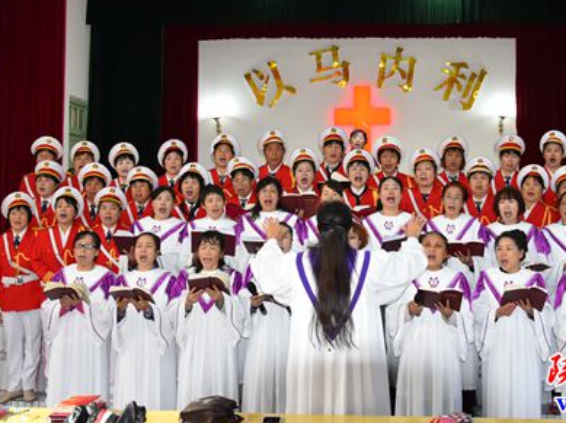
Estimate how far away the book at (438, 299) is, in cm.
465.4
